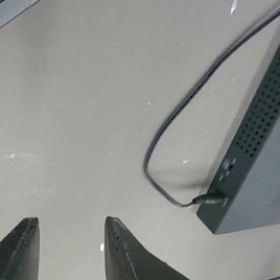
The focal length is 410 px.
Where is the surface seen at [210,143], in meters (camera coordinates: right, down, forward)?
(0.049, 0.003, 0.305)

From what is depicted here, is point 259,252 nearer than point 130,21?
No

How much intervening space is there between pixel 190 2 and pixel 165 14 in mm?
16

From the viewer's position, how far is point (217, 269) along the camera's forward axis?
42.4 centimetres

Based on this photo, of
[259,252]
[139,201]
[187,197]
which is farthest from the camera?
[259,252]

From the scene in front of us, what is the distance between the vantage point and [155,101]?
0.838 ft

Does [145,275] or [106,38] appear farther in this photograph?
[106,38]

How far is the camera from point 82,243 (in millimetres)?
295

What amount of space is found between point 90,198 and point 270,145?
0.13m

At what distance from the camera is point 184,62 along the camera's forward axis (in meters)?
0.25

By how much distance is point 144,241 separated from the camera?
333 millimetres

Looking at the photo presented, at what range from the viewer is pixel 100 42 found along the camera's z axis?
213 mm

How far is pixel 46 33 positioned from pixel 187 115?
0.380 feet

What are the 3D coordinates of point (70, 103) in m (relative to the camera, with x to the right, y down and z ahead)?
(-0.038, -0.020, 0.223)

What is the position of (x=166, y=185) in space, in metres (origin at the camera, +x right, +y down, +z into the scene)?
(0.019, 0.034, 0.306)

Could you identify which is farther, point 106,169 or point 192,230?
point 192,230

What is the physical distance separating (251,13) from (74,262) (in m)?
0.21

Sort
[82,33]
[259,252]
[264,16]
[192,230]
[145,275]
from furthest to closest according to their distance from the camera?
1. [259,252]
2. [192,230]
3. [264,16]
4. [82,33]
5. [145,275]

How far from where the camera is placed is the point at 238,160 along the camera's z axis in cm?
31.0

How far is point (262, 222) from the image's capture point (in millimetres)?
357

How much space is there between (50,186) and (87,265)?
0.315 feet

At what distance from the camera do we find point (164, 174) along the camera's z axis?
298mm

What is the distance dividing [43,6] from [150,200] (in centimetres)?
16.8
